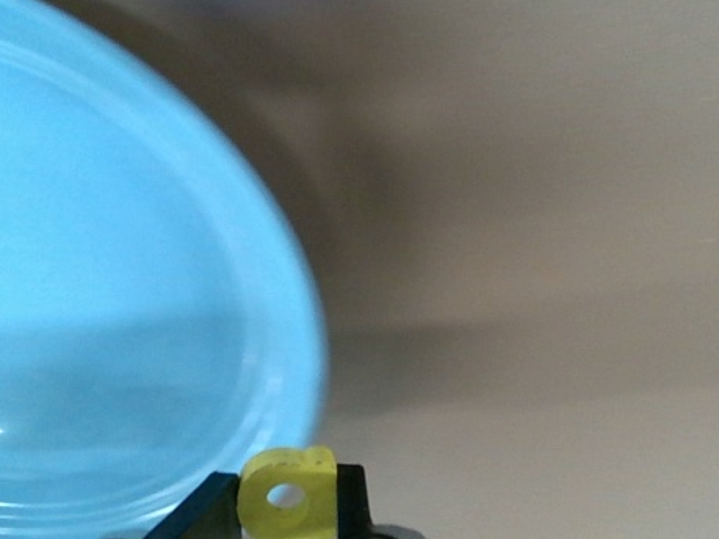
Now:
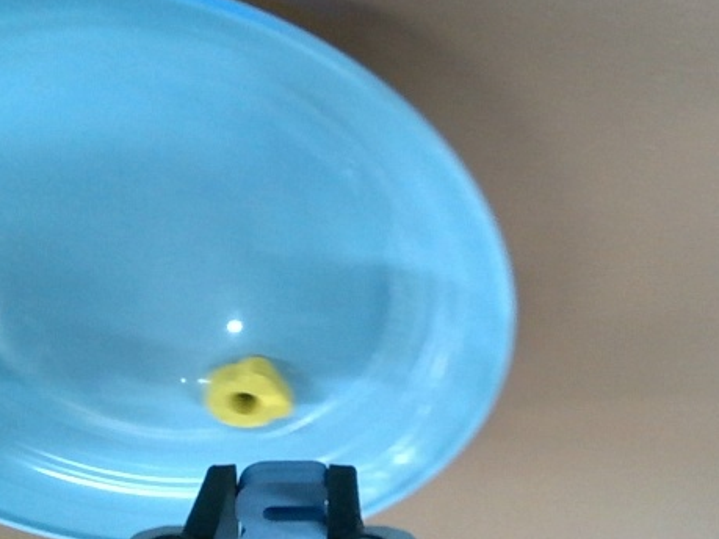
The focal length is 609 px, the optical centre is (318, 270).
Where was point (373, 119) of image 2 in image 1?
[67, 54]
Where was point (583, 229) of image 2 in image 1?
[391, 148]
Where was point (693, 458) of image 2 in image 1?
[651, 404]
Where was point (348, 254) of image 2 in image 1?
[145, 223]
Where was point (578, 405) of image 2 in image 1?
[485, 360]
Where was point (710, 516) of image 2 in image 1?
[708, 476]
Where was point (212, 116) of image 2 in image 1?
out of view
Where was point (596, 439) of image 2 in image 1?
[525, 399]
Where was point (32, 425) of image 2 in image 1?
out of view
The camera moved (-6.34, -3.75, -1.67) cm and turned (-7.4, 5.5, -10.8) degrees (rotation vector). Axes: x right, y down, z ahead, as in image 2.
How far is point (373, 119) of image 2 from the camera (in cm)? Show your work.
In image 1: (67, 54)
Lens distortion: small
With the camera's turn undone = (67, 54) rotated by (7.4, -5.5, 10.8) degrees = (36, -106)
Shift in x = 36 - 373 = -337 px
Pixels from centre = 36 - 318 = -282 px
Depth = (focal length * move right - pixels from centre * move ahead) / shift = (609 * (-6.34) - (-282) * (-1.67)) / (-337) = (-3861.06 - 470.94) / (-337) = -4332 / (-337) = 12.9 cm
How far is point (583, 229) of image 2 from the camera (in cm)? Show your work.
In image 1: (391, 148)
Lens distortion: small
With the camera's turn undone = (391, 148) rotated by (7.4, -5.5, 10.8) degrees = (363, 76)
Shift in x = 363 - 583 = -220 px
Pixels from centre = 363 - 318 = 45 px
Depth = (focal length * move right - pixels from centre * move ahead) / shift = (609 * (-6.34) - 45 * (-1.67)) / (-220) = (-3861.06 - (-75.15)) / (-220) = -3785.91 / (-220) = 17.2 cm
